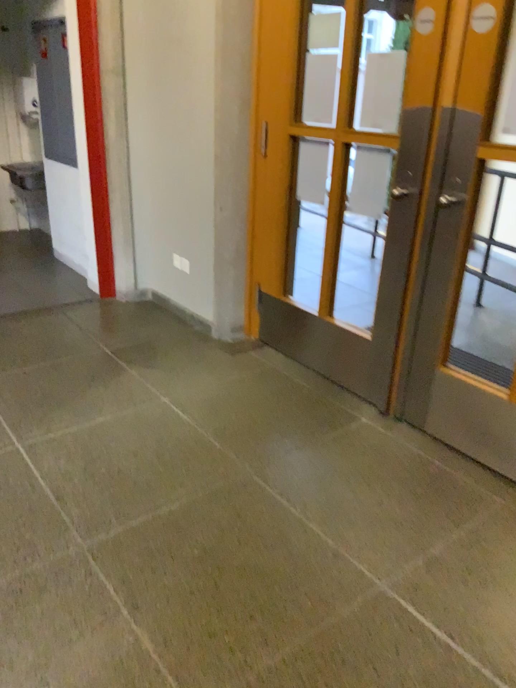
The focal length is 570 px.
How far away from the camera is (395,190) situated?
2406 mm

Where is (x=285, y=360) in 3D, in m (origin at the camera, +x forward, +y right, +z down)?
(3.24, 0.16, 0.13)

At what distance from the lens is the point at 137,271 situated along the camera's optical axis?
4.02 metres

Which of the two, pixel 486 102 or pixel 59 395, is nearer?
pixel 486 102

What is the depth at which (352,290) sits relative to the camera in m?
4.23

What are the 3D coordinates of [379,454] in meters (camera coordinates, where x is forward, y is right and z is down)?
(2.40, 0.51, 0.49)

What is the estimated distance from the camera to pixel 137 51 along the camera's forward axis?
138 inches

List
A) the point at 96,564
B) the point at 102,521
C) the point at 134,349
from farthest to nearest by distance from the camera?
the point at 134,349 → the point at 102,521 → the point at 96,564

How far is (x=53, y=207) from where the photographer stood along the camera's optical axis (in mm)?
4805

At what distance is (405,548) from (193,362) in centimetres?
161

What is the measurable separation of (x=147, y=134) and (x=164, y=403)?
1.89 metres

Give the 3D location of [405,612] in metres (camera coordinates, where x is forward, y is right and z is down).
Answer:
(1.66, 0.43, 0.80)

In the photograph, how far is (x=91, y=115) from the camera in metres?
3.60

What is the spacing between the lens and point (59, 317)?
12.1 ft

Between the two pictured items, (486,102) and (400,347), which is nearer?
(486,102)

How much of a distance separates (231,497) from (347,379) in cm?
102

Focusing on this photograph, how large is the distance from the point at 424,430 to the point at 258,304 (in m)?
1.26

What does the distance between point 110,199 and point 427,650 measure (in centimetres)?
316

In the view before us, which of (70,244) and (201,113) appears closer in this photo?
(201,113)

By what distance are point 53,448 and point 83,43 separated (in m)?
2.51

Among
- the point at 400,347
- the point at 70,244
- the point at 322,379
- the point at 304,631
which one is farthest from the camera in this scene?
the point at 70,244

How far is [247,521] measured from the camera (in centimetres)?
200

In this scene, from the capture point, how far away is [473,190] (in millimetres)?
2139
